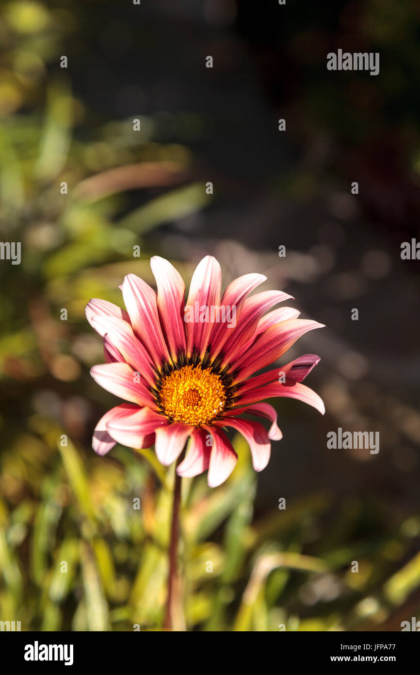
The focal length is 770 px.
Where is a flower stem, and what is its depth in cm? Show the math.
Position in the image: (173, 553)
Opposite edges: (169, 630), (185, 445)
Size in the image = sqrt((185 - 169)**2 + (630 - 445)**2) = 186 px
True size ~ 6.9 cm
Depth = focal length * true size / size in the image = 770 * 6.9 / 186 = 28.6 cm
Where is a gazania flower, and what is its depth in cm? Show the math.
Position in the image: (197, 367)
Opposite edges: (92, 371), (319, 359)
Size in the image = sqrt((319 - 92)**2 + (371 - 359)**2) = 227 px
True size ~ 7.5 cm
Depth = focal length * true size / size in the image = 770 * 7.5 / 227 = 25.4 cm
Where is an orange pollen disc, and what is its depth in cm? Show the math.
Position in the image: (192, 396)
Opposite edges: (159, 394), (225, 397)
Size in the image = sqrt((225 - 159)**2 + (397 - 394)**2) = 66 px
True size ~ 2.2 cm
Depth = focal length * true size / size in the image = 770 * 2.2 / 66 = 25.7 cm
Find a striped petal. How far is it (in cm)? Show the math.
Position in the image: (170, 303)
Opposite edges: (162, 259), (176, 360)
Size in the image = sqrt((176 - 162)**2 + (360 - 259)**2) = 102 px
True size ~ 3.4 cm
Depth = focal length * true size / size in the image = 770 * 3.4 / 102 = 25.7 cm
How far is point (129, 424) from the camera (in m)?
0.232
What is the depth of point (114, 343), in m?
0.242
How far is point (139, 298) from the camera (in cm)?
25.7
